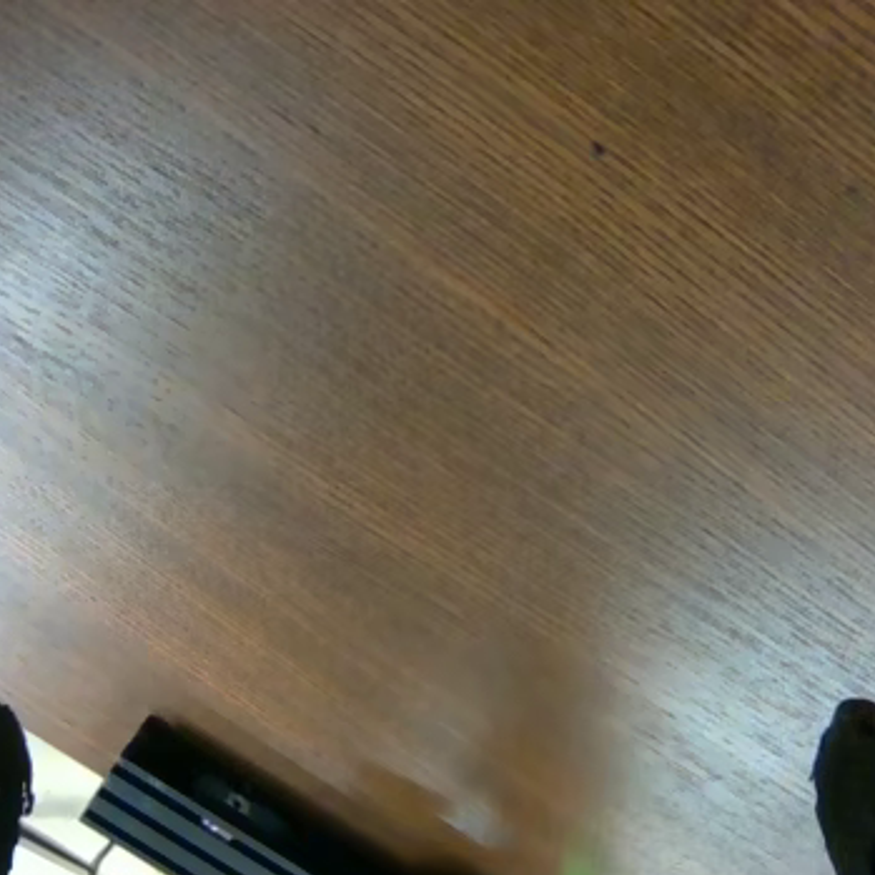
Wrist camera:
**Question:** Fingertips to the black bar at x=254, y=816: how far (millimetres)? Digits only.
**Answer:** 253

